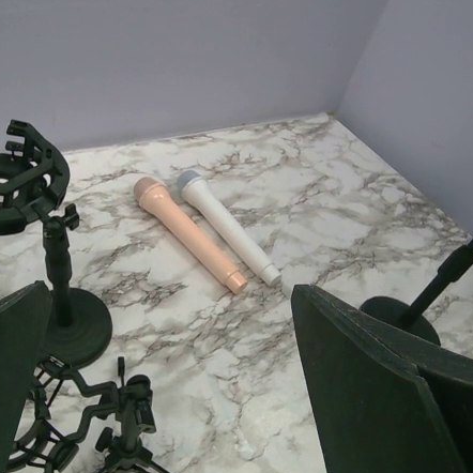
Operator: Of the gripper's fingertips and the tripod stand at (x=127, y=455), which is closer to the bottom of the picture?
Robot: the tripod stand at (x=127, y=455)
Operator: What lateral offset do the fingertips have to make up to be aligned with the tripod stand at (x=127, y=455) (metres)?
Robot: 0.049 metres left
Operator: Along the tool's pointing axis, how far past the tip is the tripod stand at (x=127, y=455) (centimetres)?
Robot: 1.1 centimetres
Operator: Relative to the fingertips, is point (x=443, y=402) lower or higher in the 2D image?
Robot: lower
